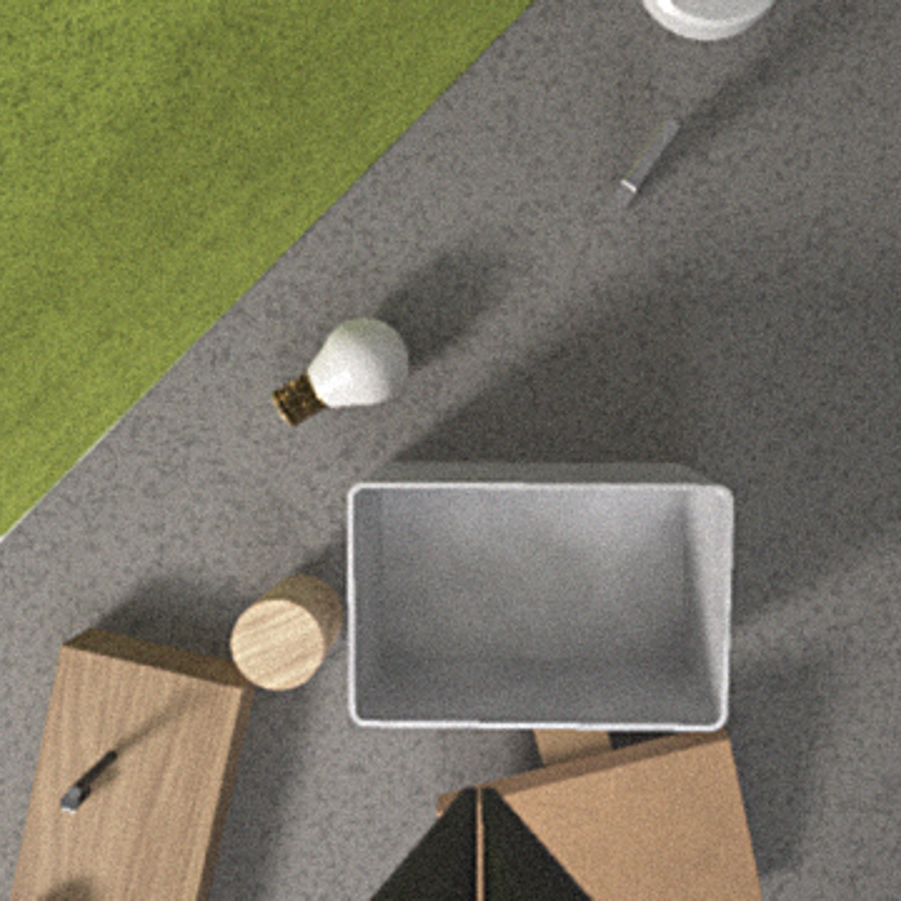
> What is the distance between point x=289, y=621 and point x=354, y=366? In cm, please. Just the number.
15
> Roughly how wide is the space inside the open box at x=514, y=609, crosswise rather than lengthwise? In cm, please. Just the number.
12
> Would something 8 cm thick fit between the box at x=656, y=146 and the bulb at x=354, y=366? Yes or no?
Yes.
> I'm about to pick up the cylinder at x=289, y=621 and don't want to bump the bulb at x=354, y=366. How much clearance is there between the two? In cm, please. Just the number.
9
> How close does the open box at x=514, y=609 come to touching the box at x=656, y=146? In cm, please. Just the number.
15
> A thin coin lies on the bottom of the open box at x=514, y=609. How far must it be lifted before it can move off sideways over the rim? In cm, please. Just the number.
10
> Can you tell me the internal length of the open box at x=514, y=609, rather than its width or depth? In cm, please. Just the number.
19
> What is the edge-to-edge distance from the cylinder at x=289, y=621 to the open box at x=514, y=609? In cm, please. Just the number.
2
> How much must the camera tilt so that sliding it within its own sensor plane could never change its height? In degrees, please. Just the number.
6
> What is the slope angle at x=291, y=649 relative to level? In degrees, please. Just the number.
0
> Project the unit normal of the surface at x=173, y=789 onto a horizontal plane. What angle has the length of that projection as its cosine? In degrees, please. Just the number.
90
